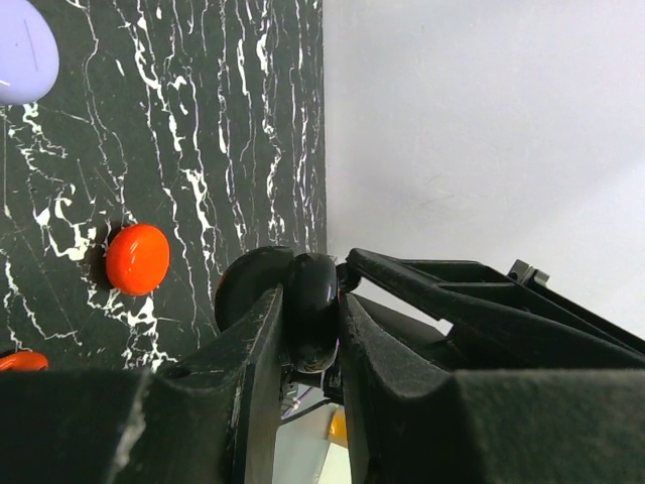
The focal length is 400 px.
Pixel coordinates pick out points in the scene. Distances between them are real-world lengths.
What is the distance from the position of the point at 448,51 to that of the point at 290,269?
61.5 cm

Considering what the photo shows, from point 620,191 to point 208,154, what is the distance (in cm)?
64.7

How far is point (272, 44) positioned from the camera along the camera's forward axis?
0.460m

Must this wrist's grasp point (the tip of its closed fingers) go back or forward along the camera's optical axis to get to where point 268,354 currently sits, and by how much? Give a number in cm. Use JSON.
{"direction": "back", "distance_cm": 6.6}

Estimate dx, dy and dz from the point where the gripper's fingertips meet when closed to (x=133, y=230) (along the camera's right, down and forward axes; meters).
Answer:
(-0.118, -0.028, 0.111)

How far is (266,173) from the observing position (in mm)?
488

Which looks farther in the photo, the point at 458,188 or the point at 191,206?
the point at 458,188

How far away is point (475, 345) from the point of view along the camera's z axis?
0.162m

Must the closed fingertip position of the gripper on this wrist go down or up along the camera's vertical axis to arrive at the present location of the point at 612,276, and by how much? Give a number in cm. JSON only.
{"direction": "down", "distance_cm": 3.8}

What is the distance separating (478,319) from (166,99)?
26.7cm

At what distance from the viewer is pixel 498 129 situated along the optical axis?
649 millimetres

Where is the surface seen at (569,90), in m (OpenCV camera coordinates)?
(0.388, -0.235, 0.594)

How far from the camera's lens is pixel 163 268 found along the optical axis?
28.5cm

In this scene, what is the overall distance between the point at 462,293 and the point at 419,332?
26 millimetres

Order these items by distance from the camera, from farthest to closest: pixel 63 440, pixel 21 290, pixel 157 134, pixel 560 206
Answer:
pixel 560 206, pixel 157 134, pixel 21 290, pixel 63 440

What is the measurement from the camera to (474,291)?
0.588 ft

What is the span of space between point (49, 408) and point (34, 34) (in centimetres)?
21.1

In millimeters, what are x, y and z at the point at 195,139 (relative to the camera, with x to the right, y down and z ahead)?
(-103, -90, 338)

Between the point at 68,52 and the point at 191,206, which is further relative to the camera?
the point at 191,206

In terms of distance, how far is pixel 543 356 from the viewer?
5.57 inches

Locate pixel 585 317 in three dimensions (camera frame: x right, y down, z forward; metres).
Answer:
(0.120, 0.032, 0.174)

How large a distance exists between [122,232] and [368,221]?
586mm

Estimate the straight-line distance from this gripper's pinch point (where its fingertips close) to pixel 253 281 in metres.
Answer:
0.026

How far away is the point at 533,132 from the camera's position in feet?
2.084

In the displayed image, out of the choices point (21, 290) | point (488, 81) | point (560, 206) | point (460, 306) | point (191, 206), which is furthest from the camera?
point (560, 206)

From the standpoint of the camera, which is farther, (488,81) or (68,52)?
(488,81)

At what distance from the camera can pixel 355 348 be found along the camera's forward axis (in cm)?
9.2
